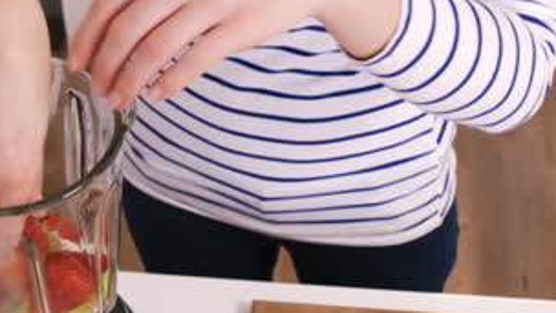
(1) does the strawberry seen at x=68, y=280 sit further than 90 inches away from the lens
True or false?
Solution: False
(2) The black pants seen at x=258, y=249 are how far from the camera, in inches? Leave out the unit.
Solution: 53.4
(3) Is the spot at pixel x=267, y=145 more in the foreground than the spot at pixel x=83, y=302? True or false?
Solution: False
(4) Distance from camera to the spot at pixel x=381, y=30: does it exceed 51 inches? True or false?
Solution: False
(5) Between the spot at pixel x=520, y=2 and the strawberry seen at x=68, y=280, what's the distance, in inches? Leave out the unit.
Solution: 14.7
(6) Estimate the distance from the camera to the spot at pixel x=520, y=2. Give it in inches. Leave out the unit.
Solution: 40.0
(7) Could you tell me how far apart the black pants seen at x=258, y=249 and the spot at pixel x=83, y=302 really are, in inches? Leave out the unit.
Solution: 16.5
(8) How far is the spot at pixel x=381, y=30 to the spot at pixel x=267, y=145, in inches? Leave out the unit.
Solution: 11.5
